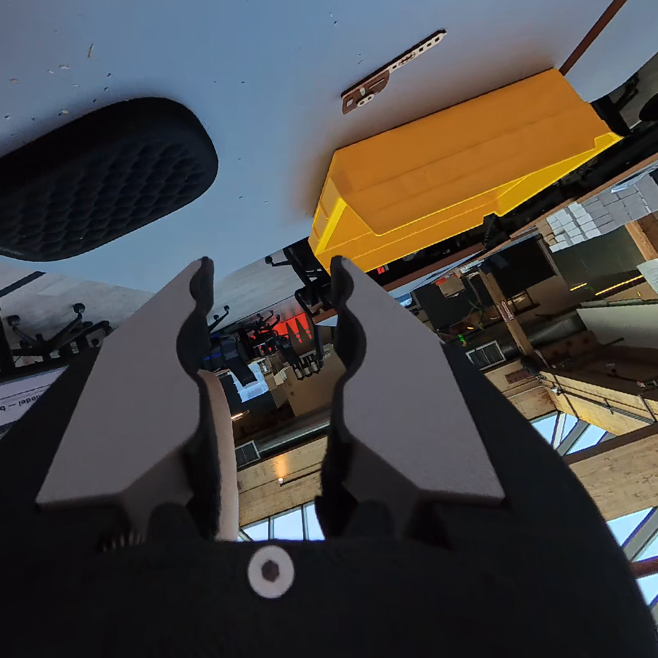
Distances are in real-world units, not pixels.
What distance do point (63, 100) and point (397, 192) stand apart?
11.40 inches

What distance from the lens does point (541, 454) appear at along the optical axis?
0.077 meters

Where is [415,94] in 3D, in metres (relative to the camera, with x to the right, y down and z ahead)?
(0.077, -0.218, 0.362)

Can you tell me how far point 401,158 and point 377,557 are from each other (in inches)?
15.84

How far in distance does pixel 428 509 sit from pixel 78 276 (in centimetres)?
45.5

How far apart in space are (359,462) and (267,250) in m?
0.596

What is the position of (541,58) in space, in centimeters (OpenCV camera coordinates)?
(21.0, -27.5, 40.8)

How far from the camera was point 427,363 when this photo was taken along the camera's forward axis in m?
0.093

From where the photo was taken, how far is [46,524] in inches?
2.23

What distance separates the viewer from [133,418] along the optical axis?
0.073 m

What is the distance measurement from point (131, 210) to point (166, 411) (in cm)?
27.2

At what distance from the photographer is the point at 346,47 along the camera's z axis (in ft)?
0.837

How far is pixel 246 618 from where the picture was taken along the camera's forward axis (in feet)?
0.159

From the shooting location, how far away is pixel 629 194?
109.65 inches

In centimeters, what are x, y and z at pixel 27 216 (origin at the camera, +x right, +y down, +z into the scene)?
(-20.2, -7.6, 23.4)

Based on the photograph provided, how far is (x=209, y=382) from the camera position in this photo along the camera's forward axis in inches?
12.89

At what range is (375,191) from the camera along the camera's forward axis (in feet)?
1.267
